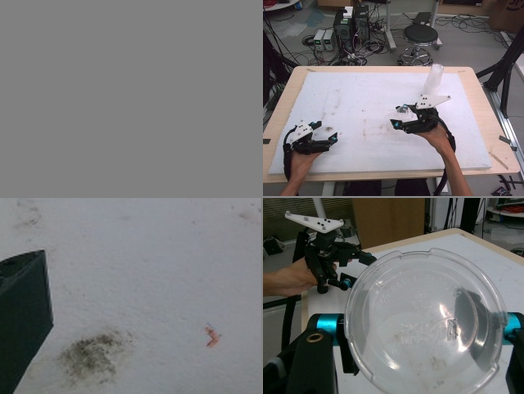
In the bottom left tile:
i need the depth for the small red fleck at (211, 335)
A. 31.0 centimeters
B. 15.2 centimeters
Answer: B
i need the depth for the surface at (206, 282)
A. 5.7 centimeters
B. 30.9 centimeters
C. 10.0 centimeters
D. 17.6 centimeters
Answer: D
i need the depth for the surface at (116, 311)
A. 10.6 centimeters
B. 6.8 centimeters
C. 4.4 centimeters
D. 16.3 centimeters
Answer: D
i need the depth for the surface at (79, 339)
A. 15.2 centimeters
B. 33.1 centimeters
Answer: A
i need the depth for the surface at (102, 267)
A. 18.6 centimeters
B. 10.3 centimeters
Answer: A
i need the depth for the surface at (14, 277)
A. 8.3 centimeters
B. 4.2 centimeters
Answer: A
